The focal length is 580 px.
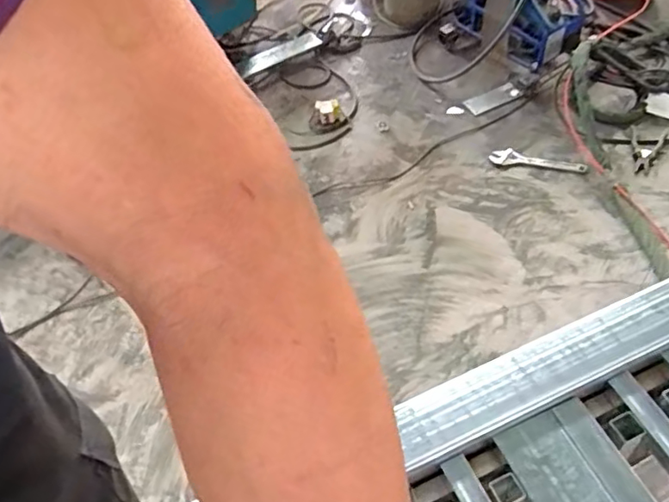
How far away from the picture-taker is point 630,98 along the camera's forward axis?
75.84 inches

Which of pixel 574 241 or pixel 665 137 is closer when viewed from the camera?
pixel 574 241

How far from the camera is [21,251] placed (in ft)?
5.82

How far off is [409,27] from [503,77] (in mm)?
486

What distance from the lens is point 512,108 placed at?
1994 millimetres

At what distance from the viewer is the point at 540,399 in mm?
434

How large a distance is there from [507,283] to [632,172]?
583mm

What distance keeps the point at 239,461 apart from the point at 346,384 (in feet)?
0.14

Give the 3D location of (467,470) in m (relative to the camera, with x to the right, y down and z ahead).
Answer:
(0.101, 0.167, 0.428)

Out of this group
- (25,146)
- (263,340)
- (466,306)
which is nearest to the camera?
(25,146)

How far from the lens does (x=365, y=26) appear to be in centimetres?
238.7

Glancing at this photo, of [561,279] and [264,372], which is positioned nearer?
[264,372]

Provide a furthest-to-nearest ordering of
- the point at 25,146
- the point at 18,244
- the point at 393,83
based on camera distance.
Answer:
the point at 393,83 → the point at 18,244 → the point at 25,146

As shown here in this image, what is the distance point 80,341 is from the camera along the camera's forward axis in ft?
4.95

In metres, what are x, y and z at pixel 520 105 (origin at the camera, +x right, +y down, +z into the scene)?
(0.639, -0.498, 1.987)

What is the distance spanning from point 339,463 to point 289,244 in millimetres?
76

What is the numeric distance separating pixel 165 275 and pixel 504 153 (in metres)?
1.79

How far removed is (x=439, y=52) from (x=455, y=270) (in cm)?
97.8

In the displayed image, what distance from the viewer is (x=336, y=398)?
0.619ft

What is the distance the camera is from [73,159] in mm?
155

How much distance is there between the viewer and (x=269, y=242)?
175 millimetres

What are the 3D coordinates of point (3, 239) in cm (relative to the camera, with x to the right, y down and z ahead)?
(-97.2, -3.0, 177.7)

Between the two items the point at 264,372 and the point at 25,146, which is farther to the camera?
the point at 264,372
